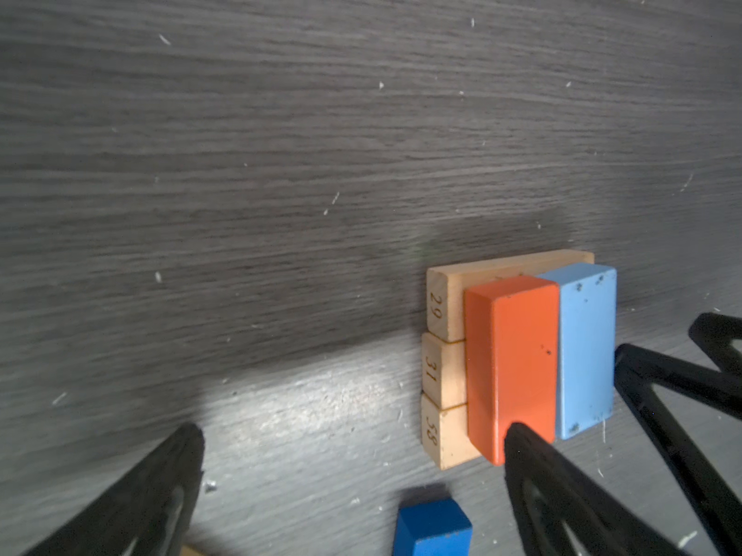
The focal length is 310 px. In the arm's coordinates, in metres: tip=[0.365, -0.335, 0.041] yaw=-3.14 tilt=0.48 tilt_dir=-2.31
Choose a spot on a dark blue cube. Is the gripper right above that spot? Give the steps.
Dark blue cube: pixel (432, 526)
Going straight down, the gripper lands at: (324, 400)
Offset right in the picture ≈ 0.045 m
Offset up in the picture ≈ -0.056 m
Picture right, in the arm's axes = (cos(yaw), sin(yaw)) = (cos(-3.14), sin(-3.14)) = (-1.000, -0.002)
Picture up, in the arm's axes = (-sin(yaw), cos(yaw)) = (0.002, -1.000)
Move = offset right · picture right + offset up · picture up = 0.045 · (-1.000, -0.002) + (-0.056) · (0.002, -1.000) = (-0.045, 0.056) m
Goal = tip + move = (0.365, -0.335) + (-0.045, 0.056) = (0.320, -0.279) m
Length of the move = √((-0.045)² + 0.056²) = 0.072 m
Lined up (within 0.02 m)? 0.072 ≥ 0.02, so no
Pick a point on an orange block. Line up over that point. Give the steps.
Orange block: pixel (513, 306)
Going straight down, the gripper lands at: (324, 400)
Offset right in the picture ≈ 0.056 m
Offset up in the picture ≈ 0.037 m
Picture right, in the arm's axes = (cos(yaw), sin(yaw)) = (cos(-3.14), sin(-3.14)) = (-1.000, -0.002)
Picture up, in the arm's axes = (-sin(yaw), cos(yaw)) = (0.002, -1.000)
Move = offset right · picture right + offset up · picture up = 0.056 · (-1.000, -0.002) + 0.037 · (0.002, -1.000) = (-0.056, -0.037) m
Goal = tip + move = (0.365, -0.335) + (-0.056, -0.037) = (0.309, -0.372) m
Length of the move = √((-0.056)² + (-0.037)²) = 0.067 m
Lined up before moving (within 0.02 m)? 0.067 ≥ 0.02, so no
